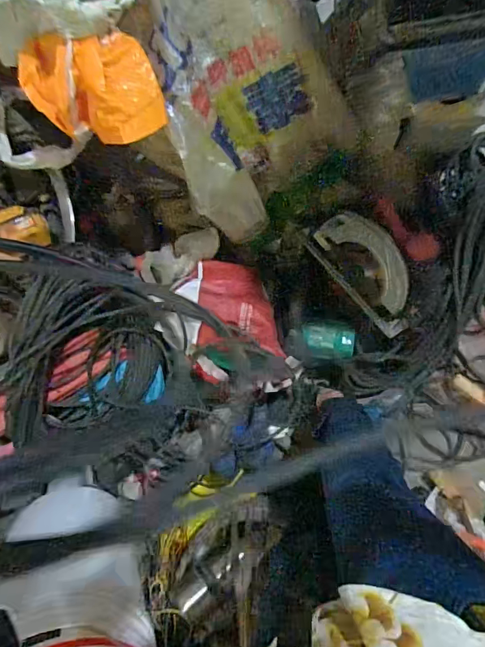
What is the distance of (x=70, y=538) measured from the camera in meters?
0.795

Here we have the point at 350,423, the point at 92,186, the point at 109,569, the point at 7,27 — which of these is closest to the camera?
the point at 7,27

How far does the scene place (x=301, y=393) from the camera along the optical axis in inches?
38.13

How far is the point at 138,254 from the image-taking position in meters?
0.950

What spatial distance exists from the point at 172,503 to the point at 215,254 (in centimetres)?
57.6

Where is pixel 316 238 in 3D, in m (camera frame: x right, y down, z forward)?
(0.159, -0.181, 0.911)

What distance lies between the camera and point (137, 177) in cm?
91.3

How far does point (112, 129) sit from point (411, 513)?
101.8cm

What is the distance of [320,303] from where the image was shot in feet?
3.040

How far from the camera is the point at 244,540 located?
0.810m

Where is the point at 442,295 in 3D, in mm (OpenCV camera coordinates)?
(459, -64, 978)

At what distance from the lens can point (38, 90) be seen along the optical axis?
67.7cm

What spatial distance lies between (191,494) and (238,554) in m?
0.249

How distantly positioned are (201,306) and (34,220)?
1.247 feet

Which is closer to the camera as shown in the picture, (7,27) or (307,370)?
(7,27)

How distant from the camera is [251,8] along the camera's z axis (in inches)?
26.32

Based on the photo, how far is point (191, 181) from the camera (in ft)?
2.451

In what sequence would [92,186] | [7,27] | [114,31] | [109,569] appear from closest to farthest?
[114,31], [7,27], [109,569], [92,186]

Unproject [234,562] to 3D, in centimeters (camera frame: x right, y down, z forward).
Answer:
(-1.5, 44.4, 79.3)

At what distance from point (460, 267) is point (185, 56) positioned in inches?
28.48

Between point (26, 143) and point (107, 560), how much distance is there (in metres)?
0.819

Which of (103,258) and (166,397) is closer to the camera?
(103,258)

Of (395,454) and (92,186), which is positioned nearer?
(92,186)
